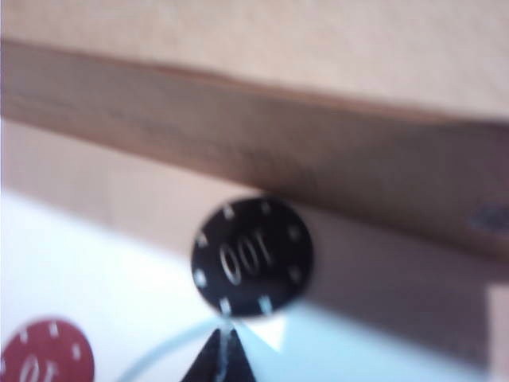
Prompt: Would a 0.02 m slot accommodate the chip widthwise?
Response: no

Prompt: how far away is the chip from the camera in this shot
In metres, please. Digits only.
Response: 0.109

